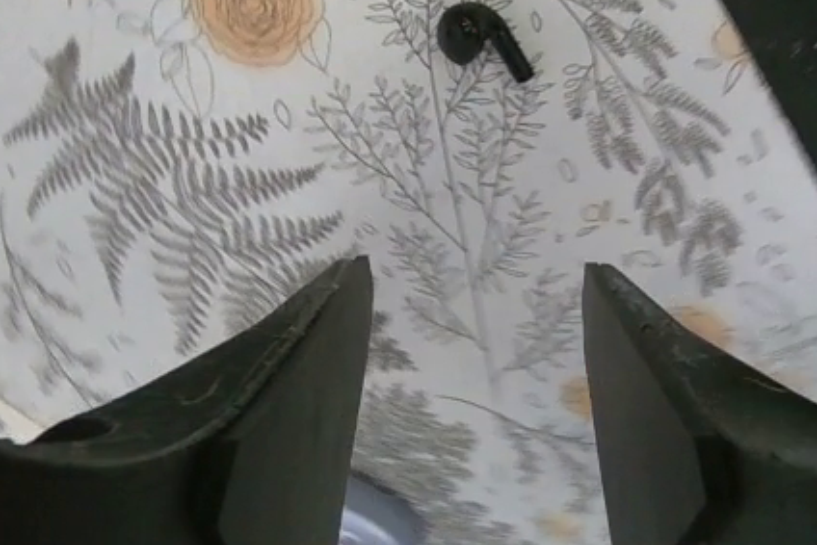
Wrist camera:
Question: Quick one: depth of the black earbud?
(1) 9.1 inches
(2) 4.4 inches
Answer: (1) 9.1 inches

